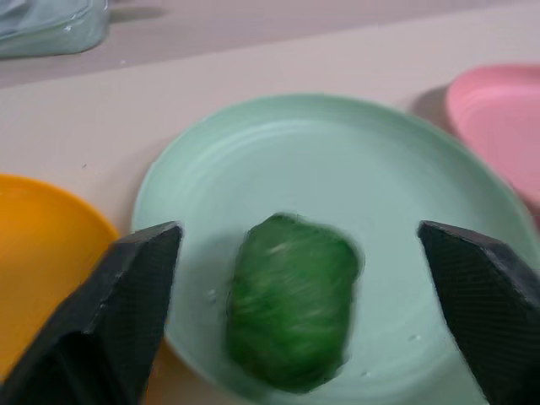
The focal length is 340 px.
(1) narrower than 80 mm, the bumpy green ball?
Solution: yes
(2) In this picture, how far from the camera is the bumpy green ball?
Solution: 102 mm
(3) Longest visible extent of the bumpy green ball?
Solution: 59 mm
